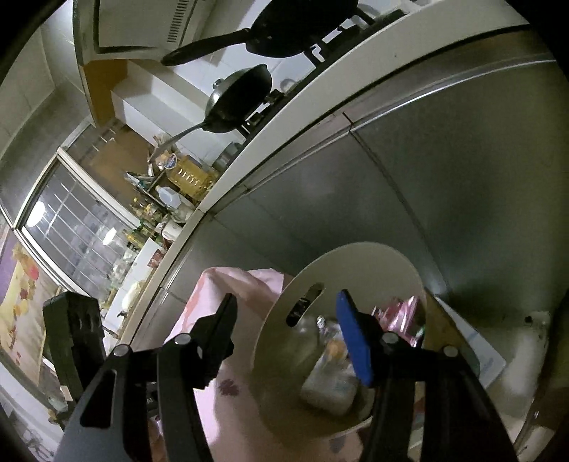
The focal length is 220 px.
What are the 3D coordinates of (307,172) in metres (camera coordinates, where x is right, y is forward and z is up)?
(0.039, 0.384, 0.130)

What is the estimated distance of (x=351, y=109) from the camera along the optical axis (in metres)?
0.232

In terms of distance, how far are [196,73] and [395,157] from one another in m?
1.160

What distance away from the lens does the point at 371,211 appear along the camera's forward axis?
377 millimetres

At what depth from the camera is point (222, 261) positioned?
913 millimetres

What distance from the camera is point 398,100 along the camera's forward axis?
18.5cm

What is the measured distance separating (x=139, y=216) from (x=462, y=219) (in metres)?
1.573

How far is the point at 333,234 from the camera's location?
1.699 feet

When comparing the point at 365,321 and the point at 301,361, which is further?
the point at 301,361

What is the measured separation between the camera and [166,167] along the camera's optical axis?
933mm

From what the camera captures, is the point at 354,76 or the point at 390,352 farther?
the point at 354,76

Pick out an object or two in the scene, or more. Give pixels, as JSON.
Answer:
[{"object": "pink wrapper", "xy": [402, 313]}]

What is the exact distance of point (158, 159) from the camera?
42.37 inches

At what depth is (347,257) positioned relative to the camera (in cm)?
25.3

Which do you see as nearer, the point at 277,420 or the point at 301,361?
the point at 277,420

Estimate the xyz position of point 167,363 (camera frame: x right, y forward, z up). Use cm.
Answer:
(-4.2, 6.0, -4.2)

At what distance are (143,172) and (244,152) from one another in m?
1.197

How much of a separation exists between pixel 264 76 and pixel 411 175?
574 mm
